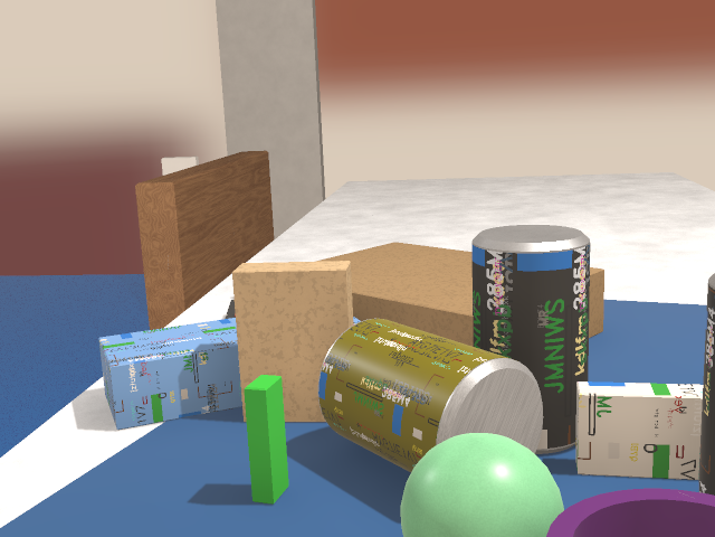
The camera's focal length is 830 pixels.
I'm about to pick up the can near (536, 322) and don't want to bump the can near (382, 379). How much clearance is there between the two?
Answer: 0.004 m
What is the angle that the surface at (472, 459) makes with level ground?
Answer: 23°
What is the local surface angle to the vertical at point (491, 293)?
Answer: 0°
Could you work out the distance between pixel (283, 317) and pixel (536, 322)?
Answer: 0.158 m
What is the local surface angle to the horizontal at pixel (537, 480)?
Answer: 50°
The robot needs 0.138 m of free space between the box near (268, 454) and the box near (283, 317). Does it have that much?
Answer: No
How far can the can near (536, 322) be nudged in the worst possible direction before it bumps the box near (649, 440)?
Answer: 0.009 m
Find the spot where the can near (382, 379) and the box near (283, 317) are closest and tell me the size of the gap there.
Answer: 0.022 m
